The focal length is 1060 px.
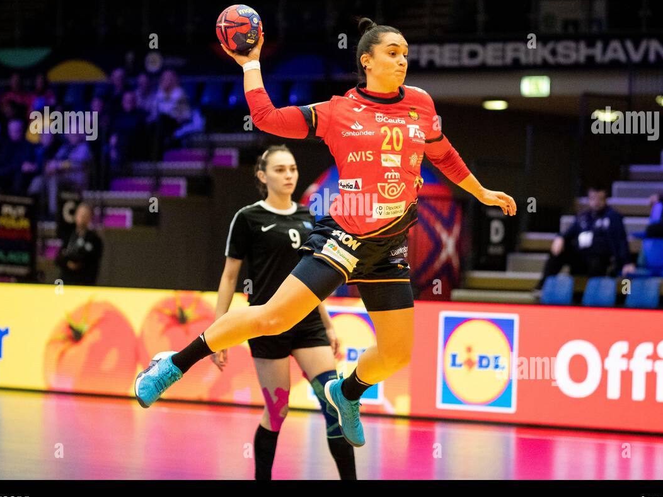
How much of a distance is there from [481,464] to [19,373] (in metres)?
5.52

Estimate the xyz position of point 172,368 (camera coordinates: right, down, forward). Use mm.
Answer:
(-774, 582, 5193)

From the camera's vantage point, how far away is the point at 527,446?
8613mm

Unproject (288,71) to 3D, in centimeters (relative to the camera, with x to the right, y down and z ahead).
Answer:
(-63, -262, 1569)

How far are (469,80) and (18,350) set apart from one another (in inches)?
301

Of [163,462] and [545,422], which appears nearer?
[163,462]

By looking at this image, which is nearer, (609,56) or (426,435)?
(426,435)

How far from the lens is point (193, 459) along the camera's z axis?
24.5 feet

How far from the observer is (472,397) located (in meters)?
9.72

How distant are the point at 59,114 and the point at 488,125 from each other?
6.82 meters

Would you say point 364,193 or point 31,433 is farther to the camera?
point 31,433

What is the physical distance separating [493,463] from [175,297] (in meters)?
4.16

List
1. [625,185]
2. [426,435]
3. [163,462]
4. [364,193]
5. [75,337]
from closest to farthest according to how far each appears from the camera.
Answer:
[364,193]
[163,462]
[426,435]
[75,337]
[625,185]

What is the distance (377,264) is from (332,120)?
0.72 meters

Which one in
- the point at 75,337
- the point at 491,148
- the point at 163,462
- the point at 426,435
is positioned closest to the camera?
the point at 163,462

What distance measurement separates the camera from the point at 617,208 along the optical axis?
13914mm

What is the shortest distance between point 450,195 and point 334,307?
547cm

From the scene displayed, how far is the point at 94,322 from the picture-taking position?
1091 centimetres

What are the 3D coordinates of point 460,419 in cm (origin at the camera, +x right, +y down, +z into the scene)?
(118, 157, 974)

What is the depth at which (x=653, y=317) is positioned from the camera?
931cm

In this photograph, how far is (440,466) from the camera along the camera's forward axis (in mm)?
7481

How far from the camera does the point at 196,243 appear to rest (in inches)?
623

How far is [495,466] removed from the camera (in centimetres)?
759
